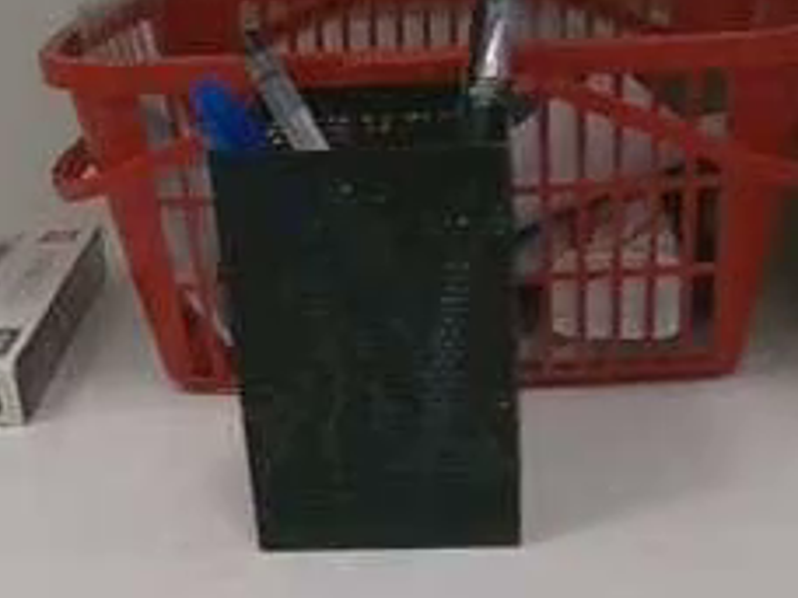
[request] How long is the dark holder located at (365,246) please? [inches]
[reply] around 5.1 in
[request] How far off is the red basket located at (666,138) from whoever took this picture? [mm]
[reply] around 391 mm
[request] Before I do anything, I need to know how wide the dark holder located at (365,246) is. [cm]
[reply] around 7.0 cm
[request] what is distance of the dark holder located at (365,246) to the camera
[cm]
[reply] around 33.0 cm
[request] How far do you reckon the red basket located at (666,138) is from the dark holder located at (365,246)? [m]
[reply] around 0.109 m
